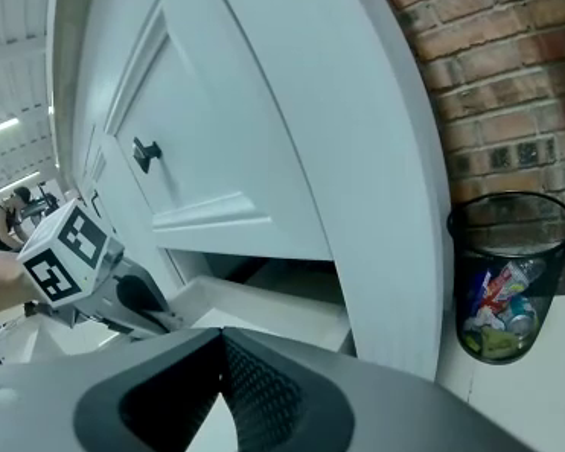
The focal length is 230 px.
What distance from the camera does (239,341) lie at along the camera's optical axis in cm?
9.1

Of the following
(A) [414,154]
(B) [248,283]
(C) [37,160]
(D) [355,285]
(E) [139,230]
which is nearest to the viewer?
(A) [414,154]

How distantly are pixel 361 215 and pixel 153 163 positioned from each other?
0.21m

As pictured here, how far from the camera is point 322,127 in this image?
0.316 ft

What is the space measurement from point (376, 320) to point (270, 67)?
14.3cm

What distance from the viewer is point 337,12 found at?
0.07m

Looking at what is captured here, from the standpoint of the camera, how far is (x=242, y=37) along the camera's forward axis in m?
0.09

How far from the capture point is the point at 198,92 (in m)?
0.13

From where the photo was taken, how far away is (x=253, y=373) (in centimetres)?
8.0

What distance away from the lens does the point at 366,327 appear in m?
0.14

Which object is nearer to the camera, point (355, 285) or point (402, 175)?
point (402, 175)

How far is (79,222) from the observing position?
0.568 feet

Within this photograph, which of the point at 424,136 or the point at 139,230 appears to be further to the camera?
the point at 139,230

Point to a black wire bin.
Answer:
(509, 279)

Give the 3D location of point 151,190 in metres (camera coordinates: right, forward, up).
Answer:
(-0.154, 0.241, 0.042)

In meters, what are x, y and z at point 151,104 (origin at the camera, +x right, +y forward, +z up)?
(-0.108, 0.160, 0.106)

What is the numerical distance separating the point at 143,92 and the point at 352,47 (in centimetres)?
17.5

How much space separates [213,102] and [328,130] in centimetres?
7.3
